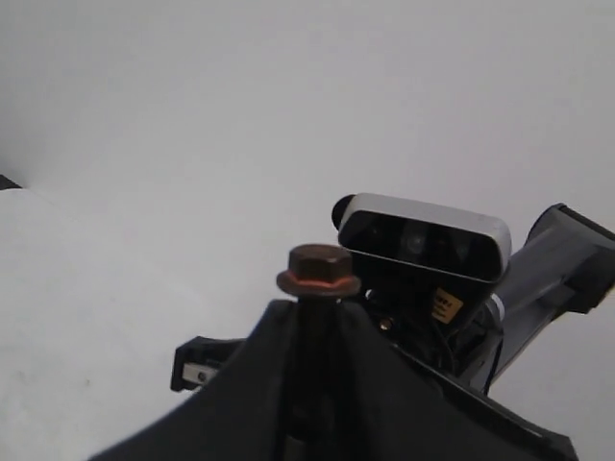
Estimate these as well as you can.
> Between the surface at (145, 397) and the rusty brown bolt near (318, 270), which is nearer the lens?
the rusty brown bolt near (318, 270)
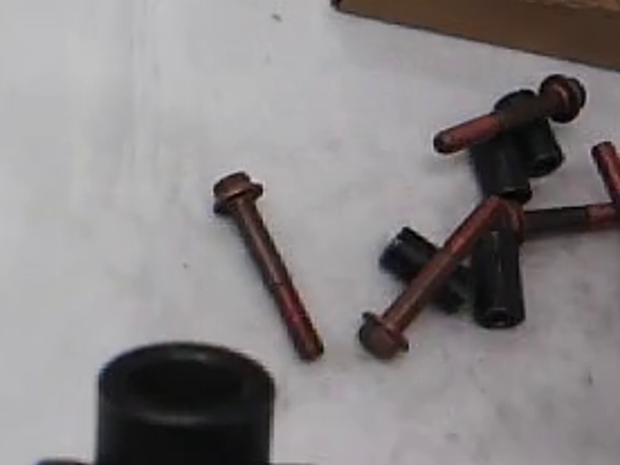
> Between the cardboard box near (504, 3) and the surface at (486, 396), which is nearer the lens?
the surface at (486, 396)
